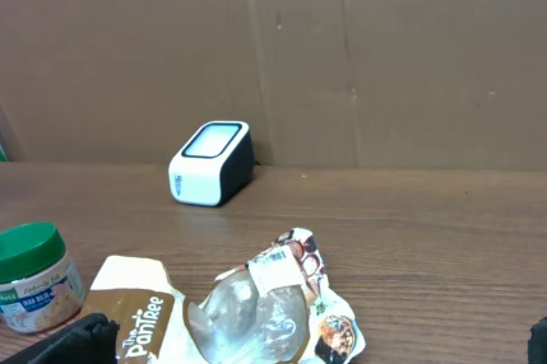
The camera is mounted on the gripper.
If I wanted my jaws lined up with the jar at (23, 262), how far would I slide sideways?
For the jar at (23, 262): 26.7 centimetres left.
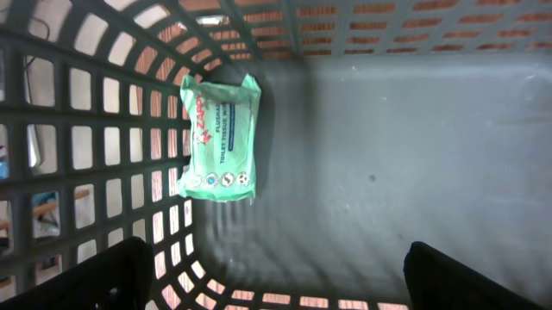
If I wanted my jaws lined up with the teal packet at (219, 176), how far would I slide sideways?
For the teal packet at (219, 176): 5.1 centimetres left.
